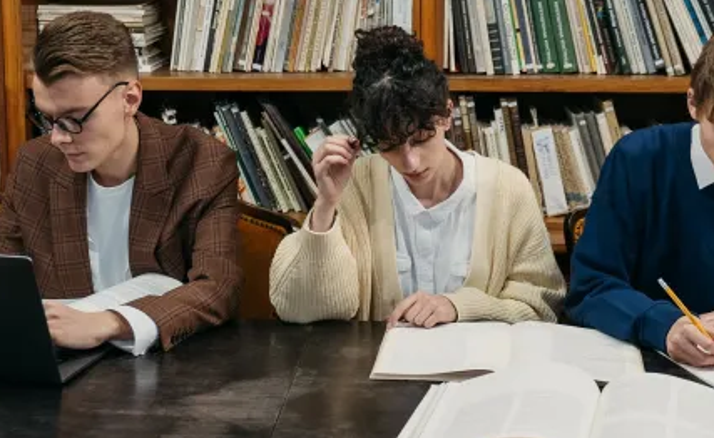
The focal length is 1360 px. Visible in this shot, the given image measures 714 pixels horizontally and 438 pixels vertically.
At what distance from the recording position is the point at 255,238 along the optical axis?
2863mm

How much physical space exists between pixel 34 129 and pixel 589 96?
1508mm

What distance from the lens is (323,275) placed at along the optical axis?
7.91 feet

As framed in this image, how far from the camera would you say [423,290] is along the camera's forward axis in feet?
8.57

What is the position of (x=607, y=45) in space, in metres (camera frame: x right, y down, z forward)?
(0.64, -0.44, 3.51)

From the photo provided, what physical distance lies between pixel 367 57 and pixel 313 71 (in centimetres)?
121

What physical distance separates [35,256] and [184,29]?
4.03ft

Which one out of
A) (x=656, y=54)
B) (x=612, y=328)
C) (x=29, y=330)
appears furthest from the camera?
(x=656, y=54)

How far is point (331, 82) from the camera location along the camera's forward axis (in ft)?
11.5

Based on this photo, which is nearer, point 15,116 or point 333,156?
point 333,156

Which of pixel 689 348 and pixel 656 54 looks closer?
pixel 689 348

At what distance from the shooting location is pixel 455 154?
2.62 m

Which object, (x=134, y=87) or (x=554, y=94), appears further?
(x=554, y=94)

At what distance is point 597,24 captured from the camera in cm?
350

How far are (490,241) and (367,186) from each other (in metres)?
0.26

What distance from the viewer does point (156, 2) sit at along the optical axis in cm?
372

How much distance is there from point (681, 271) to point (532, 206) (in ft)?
0.97

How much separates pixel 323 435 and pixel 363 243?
2.60 ft

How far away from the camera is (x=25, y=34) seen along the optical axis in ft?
11.8

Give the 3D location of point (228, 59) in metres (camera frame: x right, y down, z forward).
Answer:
(-0.34, -0.42, 3.59)

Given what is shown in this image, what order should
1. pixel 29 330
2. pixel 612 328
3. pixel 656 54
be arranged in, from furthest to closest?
pixel 656 54, pixel 612 328, pixel 29 330

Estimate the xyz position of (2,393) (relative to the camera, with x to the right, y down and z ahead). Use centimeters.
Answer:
(-52, 26, 197)

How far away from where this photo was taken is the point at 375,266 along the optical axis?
2573 millimetres
